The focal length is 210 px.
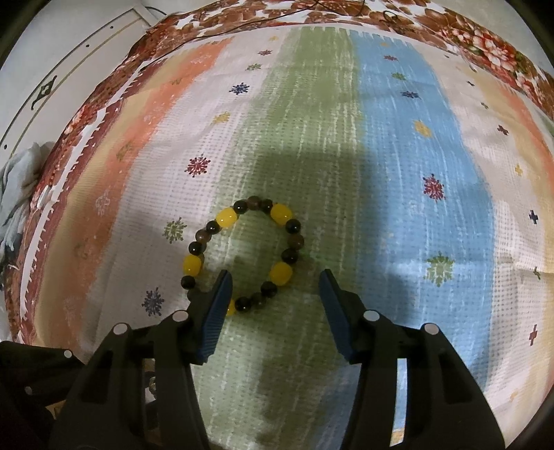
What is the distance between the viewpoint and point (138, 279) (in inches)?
5.56

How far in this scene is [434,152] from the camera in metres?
0.135

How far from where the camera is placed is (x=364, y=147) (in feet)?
0.488

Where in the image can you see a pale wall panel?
(52, 69)

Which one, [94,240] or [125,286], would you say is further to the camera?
[94,240]

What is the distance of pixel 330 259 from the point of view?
0.407 ft

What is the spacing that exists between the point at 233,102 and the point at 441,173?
0.690ft

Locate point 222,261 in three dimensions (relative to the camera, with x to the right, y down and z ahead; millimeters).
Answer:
(-36, 25, 136)

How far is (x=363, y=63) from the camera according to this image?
19.9 centimetres

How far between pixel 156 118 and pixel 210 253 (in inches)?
8.32

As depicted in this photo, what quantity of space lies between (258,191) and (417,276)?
122 millimetres

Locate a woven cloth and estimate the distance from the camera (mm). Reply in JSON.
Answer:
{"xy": [312, 121], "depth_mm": 168}

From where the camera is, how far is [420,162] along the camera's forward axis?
13.4 cm

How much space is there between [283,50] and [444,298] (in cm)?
34.8

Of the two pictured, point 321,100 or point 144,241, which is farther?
point 321,100

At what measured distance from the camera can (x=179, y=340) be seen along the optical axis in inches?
2.50

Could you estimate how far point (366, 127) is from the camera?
0.156m

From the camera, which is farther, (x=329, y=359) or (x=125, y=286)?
(x=125, y=286)

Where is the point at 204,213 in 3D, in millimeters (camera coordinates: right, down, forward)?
(-54, -8, 153)
